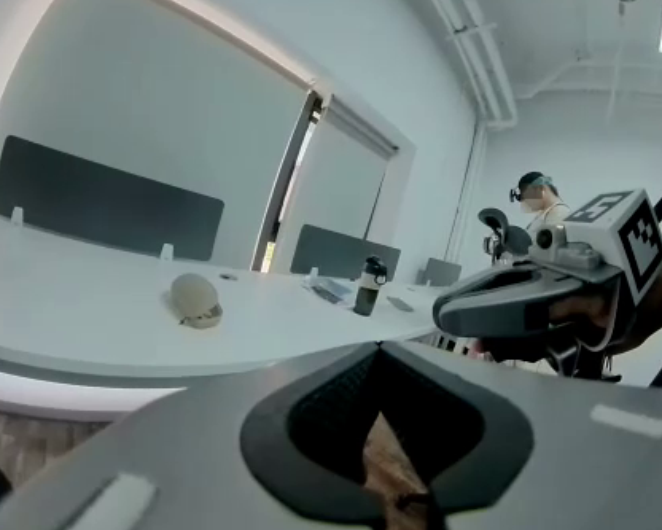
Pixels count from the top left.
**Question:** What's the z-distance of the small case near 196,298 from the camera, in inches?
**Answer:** 19.9 in

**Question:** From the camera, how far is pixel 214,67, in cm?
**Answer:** 82.2 cm

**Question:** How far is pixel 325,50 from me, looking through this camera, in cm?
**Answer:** 96.8 cm

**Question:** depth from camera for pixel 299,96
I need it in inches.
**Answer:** 43.8 in

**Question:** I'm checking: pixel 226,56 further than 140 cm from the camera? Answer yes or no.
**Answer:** no

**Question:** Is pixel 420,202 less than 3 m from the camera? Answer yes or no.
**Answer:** yes

